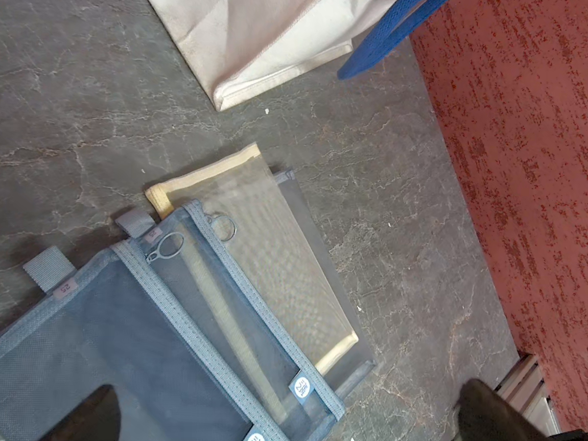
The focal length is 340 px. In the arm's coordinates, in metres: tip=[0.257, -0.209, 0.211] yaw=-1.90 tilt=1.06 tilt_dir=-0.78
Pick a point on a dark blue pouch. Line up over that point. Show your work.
Dark blue pouch: pixel (100, 357)
Going straight down, the gripper lands at: (112, 383)
Error right in the picture ~ -0.011 m
Error up in the picture ~ 0.015 m
Picture right, in the arm's axes = (cos(yaw), sin(yaw)) = (cos(-1.90), sin(-1.90)) = (-0.323, -0.946)
Picture up, in the arm's axes = (-sin(yaw), cos(yaw)) = (0.946, -0.323)
Move = error right * picture right + error up * picture up = -0.011 * (-0.323, -0.946) + 0.015 * (0.946, -0.323) = (0.018, 0.006) m
Target = tip + move = (0.257, -0.209) + (0.018, 0.006) = (0.275, -0.203) m
Length of the move = sqrt(0.018**2 + 0.006**2) = 0.019 m
Lined up before moving (within 0.02 m)? 0.019 < 0.02, so yes
